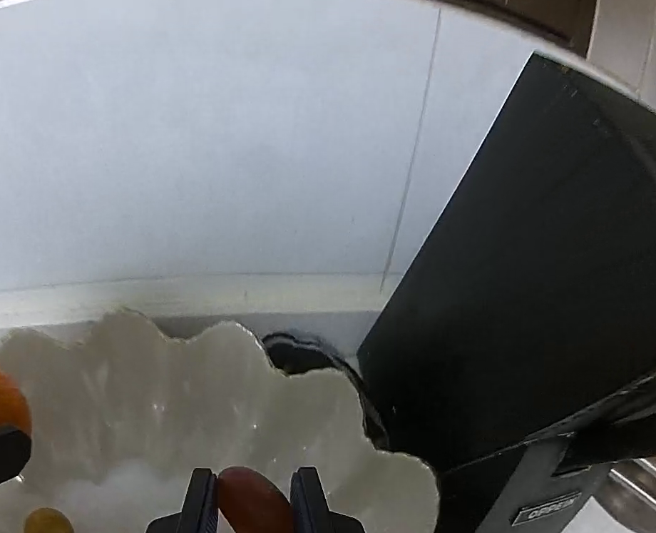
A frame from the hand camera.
**Tell me the distance from the viewpoint to point (x=78, y=379).**
20.6 centimeters

**Estimate how far point (x=78, y=379) lies from point (x=14, y=75) in the physical scene.**
17.5 centimeters

**Any idea how far point (x=388, y=297) is from point (x=366, y=2)?**
19.8 centimeters

**Which of these is closer to the viewer: point (x=629, y=334) or point (x=14, y=75)?**
Point (x=629, y=334)

**What's the z-distance of point (x=113, y=89) from the camera?**
19.9 centimeters

**Say the depth of point (x=366, y=2).**
20.7 centimeters

